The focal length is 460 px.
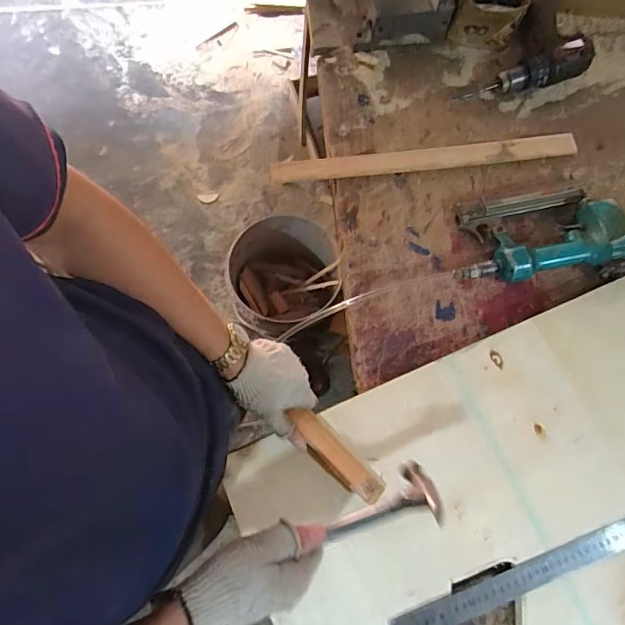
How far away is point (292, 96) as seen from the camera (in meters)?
1.473

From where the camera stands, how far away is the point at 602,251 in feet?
2.064

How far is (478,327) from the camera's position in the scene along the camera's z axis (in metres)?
0.655

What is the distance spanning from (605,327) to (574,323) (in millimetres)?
46

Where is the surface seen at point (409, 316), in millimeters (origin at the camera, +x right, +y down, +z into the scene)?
(136, 5, 652)

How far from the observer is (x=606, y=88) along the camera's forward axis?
72.8 centimetres

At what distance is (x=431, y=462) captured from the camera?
0.586m

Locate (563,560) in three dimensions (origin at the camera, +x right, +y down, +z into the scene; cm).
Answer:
(29.8, 29.3, 56.4)

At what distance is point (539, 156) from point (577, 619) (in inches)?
24.02

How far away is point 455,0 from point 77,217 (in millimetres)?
662

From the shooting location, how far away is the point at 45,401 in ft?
0.812

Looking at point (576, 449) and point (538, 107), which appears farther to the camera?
point (538, 107)

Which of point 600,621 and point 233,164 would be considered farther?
point 233,164

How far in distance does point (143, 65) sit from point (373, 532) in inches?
62.47

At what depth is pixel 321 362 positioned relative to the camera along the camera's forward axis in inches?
52.66

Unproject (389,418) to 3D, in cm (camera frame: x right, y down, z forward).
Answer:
(9.9, 13.5, 59.8)

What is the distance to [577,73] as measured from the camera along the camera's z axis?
711mm

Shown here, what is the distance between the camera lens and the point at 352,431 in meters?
0.595

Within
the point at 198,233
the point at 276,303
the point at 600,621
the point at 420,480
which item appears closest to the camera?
the point at 420,480

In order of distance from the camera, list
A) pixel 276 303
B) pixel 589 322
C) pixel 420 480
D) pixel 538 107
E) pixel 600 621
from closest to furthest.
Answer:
pixel 420 480
pixel 600 621
pixel 589 322
pixel 538 107
pixel 276 303

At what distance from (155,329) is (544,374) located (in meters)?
0.493

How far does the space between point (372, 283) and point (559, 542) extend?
0.389m

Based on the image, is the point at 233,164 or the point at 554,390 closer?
the point at 554,390
